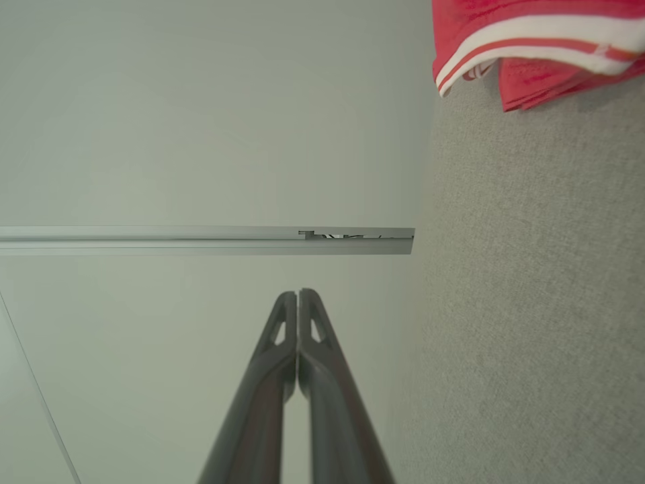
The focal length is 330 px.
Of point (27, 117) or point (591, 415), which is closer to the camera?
point (591, 415)

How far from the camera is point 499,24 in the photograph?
0.17 meters

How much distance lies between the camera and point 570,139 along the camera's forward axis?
0.592ft

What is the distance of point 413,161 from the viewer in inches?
28.12

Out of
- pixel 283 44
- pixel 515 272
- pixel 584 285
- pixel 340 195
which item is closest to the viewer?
pixel 584 285

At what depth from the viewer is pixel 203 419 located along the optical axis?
931 millimetres

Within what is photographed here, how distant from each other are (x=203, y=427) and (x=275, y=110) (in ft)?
3.00

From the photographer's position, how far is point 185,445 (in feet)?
3.17

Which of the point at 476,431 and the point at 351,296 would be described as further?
the point at 351,296

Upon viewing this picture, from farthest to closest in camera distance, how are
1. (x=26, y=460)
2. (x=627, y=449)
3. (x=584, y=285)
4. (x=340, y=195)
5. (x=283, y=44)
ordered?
(x=26, y=460) → (x=340, y=195) → (x=283, y=44) → (x=584, y=285) → (x=627, y=449)

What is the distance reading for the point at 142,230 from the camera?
0.73m

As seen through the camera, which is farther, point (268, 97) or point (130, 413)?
point (130, 413)

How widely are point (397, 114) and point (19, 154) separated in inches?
31.81

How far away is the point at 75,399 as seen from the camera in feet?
2.94

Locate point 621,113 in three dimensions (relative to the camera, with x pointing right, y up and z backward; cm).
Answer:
(12.8, 5.5, -15.2)

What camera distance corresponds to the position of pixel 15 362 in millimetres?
846

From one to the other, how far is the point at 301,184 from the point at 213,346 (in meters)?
0.49

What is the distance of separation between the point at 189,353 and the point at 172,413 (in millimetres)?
241

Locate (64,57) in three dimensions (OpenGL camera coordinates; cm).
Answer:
(-50.2, 36.2, -61.0)

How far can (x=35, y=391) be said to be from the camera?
2.897 ft

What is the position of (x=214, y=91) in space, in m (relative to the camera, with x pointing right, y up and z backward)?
(-0.213, 0.295, -0.648)

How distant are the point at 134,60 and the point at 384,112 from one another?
1.617 feet

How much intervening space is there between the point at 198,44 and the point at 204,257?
435 mm
